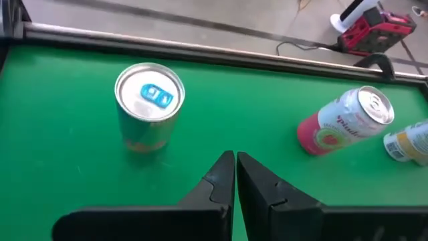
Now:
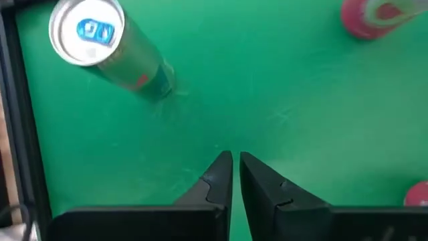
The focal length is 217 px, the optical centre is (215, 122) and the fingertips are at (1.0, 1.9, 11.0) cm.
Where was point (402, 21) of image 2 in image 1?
[336, 148]
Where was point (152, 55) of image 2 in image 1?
[173, 126]
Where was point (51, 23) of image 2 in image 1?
[121, 75]
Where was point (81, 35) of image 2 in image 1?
[143, 95]
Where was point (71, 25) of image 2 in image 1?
[136, 83]
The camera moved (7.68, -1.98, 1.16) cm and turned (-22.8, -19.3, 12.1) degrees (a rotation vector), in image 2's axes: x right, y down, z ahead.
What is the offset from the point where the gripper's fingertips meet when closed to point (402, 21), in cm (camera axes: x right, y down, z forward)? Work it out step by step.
In image 1: (336, 148)
Lens distortion: small
Corrected for the turn = (336, 148) rotated by (22.8, 19.3, -12.1) degrees = (468, 6)
Parallax in x = 468 - 402 = 66 px
Pixels from centre = 468 - 215 = 253 px
Depth = (focal length * move right - pixels from centre * move ahead) / parallax = (217 * 7.68 - 253 * 1.16) / 66 = (1666.56 - 293.48) / 66 = 1373.08 / 66 = 20.8 cm
Right of the camera: about 18.1 cm
Down from the camera: about -9.8 cm
Offset = (right, down, depth) - fingertips = (18.1, -9.8, 20.8) - (1.0, 1.9, 11.0) = (17.1, -11.7, 9.8) cm
Is that point where the fingertips would close? no
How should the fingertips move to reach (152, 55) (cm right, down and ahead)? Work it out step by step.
In image 1: (173, 126)
Lens distortion: small
Corrected for the turn = (173, 126) rotated by (22.8, 19.3, -12.1) degrees = (239, 37)
Parallax in x = 239 - 152 = 87 px
Pixels from centre = 239 - 215 = 24 px
Depth = (focal length * move right - pixels from centre * move ahead) / parallax = (217 * 7.68 - 24 * 1.16) / 87 = (1666.56 - 27.84) / 87 = 1638.72 / 87 = 18.8 cm
Right of the camera = (x - centre x) * depth / focal length = (152 - 215) * 18.8 / 217 = -5.5 cm
Down from the camera = (y - centre y) * depth / focal length = (55 - 122) * 18.8 / 217 = -5.8 cm
Offset = (right, down, depth) - fingertips = (-5.5, -5.8, 18.8) - (1.0, 1.9, 11.0) = (-6.5, -7.7, 7.8) cm
Is that point where the fingertips would close? no
